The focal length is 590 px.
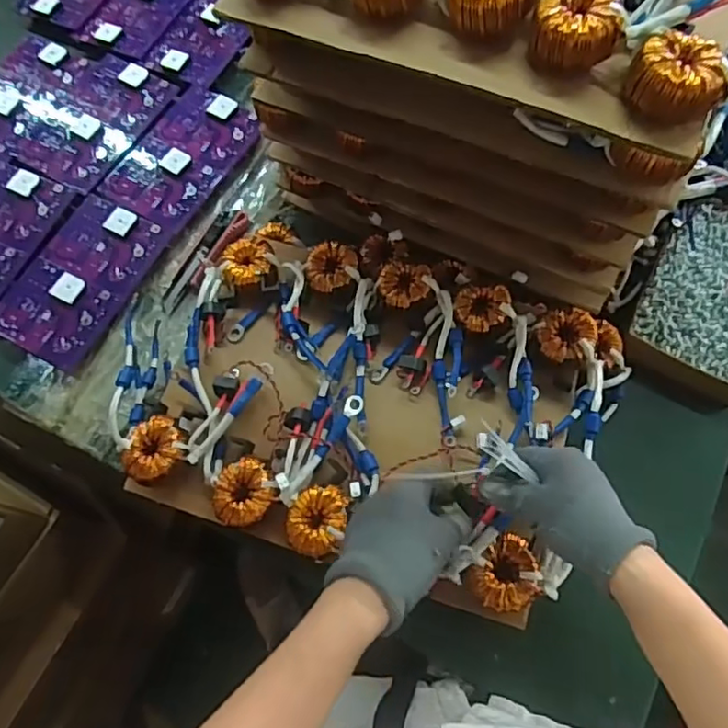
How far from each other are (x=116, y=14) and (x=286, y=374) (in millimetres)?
632

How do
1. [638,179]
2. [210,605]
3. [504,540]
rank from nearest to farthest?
1. [638,179]
2. [504,540]
3. [210,605]

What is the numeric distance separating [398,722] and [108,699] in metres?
0.881

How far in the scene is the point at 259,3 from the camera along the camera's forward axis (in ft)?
1.562

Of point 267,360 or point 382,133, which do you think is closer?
point 382,133

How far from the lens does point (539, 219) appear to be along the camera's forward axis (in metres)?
0.540

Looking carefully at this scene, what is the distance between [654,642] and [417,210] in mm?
433

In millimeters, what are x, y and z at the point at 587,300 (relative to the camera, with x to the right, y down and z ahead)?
(237, -68, 616)

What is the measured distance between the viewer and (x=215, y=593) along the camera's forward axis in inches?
51.00

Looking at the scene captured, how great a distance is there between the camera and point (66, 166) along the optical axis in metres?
0.757

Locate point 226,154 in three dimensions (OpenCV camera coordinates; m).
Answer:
(-0.176, -0.269, 0.754)

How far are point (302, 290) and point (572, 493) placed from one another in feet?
1.141

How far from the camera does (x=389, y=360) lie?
613 mm

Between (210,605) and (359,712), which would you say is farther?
(210,605)

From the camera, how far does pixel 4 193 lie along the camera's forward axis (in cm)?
74.6

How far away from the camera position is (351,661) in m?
0.392

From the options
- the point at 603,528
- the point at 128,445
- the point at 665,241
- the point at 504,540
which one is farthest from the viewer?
the point at 665,241

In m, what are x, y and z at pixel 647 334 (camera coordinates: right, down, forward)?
(0.301, -0.032, 0.620)

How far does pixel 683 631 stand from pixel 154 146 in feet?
2.454

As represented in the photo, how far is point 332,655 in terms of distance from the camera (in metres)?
0.388

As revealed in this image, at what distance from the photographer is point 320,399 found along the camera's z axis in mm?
580

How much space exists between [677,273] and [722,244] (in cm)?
7.5

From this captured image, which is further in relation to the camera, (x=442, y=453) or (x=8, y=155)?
(x=8, y=155)
